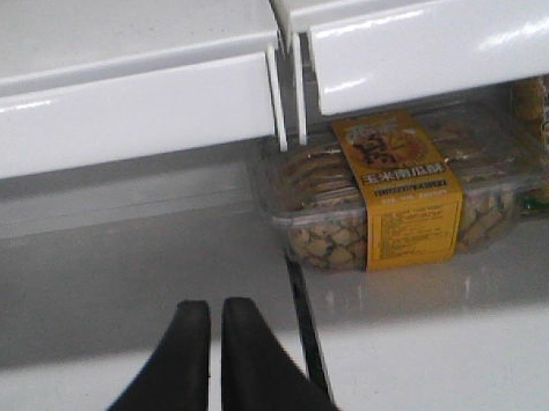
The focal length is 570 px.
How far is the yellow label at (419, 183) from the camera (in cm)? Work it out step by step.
Actual size ≈ 7.5 cm
Edges: (362, 197), (454, 175)
Size in the image = √((454 − 362)² + (197 − 175)²) = 95 px
Distance = focal length × actual size / size in the image = 570 × 7.5 / 95 = 45.0 cm
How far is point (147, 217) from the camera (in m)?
0.658
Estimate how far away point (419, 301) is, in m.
0.478
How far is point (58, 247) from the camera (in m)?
0.647
